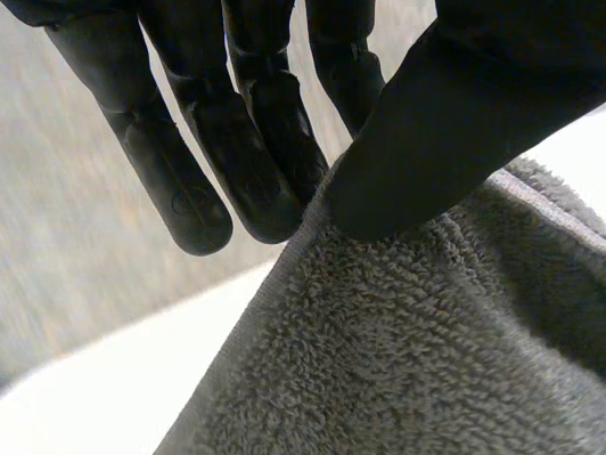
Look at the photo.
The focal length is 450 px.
Question: depth from camera for the spot at (x=26, y=279)
Answer: 59.7 cm

Question: In this picture, how far from the camera is the spot at (x=128, y=395)?
Answer: 45.7 cm

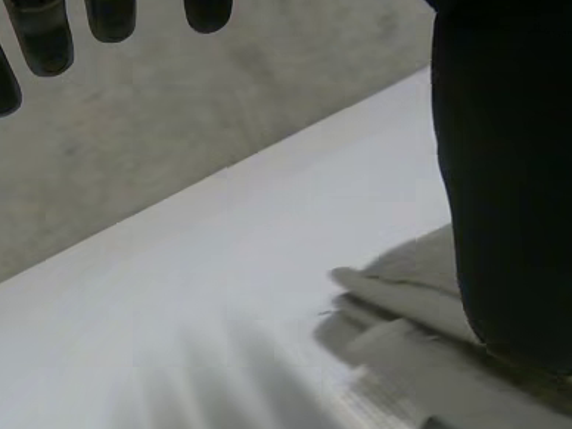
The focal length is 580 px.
Question: depth from camera for the spot at (x=282, y=72)
Answer: 71.8 cm

Question: In this picture, how far from the camera is the spot at (x=243, y=363)?
Answer: 30.6 cm

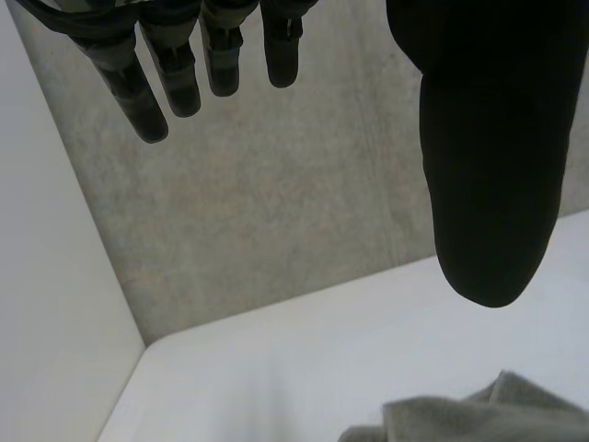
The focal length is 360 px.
Question: depth from camera for the towel near (x=479, y=420)
Answer: 37.0 cm

Question: In this picture, how far from the camera is the spot at (x=99, y=365)?
Answer: 57.3 cm

